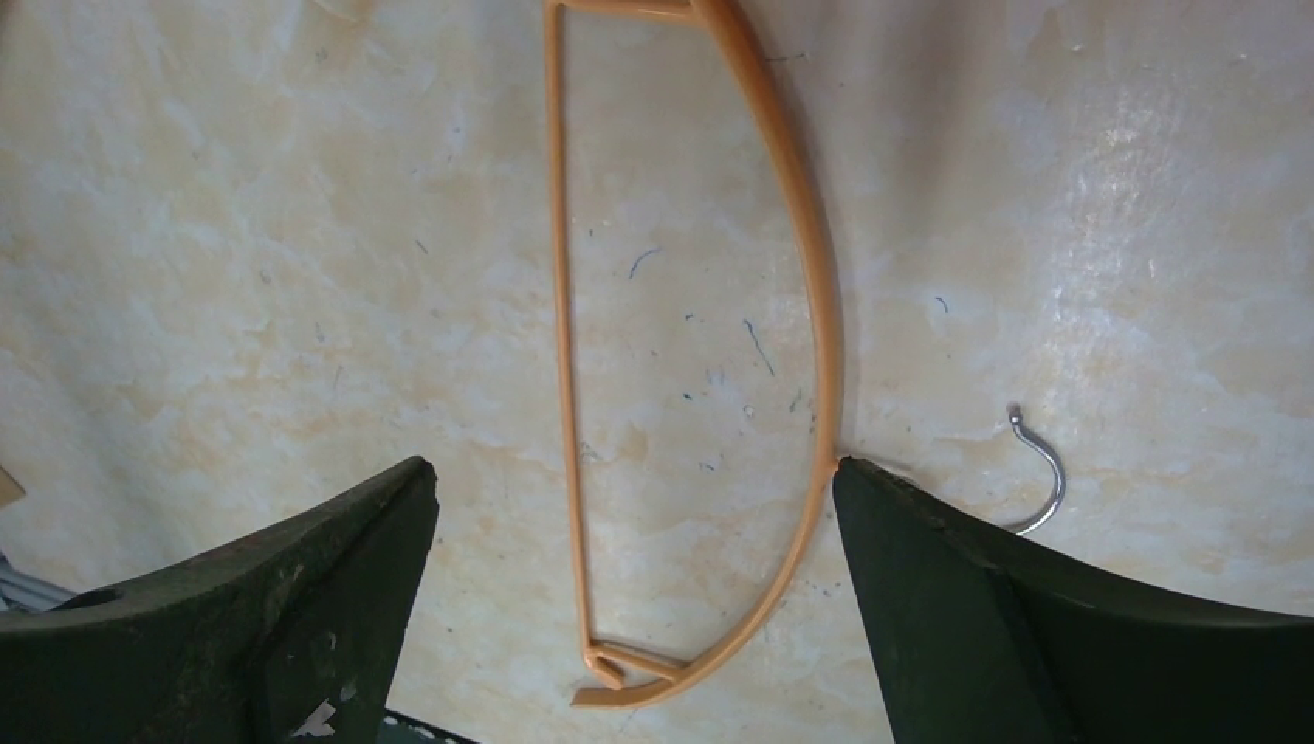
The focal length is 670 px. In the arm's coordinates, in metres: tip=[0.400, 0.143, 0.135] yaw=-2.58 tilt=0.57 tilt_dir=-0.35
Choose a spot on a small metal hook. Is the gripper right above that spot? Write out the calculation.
Small metal hook: at (1042, 515)
Spot straight below the gripper: (759, 310)
Gap right in the image ≈ 0.109 m
Gap up in the image ≈ -0.065 m
Image right, in the arm's axes = (cos(yaw), sin(yaw)) = (cos(-2.58), sin(-2.58)) = (-0.846, -0.533)
Image up, in the arm's axes = (-sin(yaw), cos(yaw)) = (0.533, -0.846)
Move = gap right × image right + gap up × image up = 0.109 × (-0.846, -0.533) + (-0.065) × (0.533, -0.846) = (-0.127, -0.003) m
Target = tip + move = (0.400, 0.143) + (-0.127, -0.003) = (0.273, 0.140) m
Distance to move = √((-0.127)² + (-0.003)²) = 0.127 m
Lined up (within 0.02 m)? 0.127 ≥ 0.02, so no
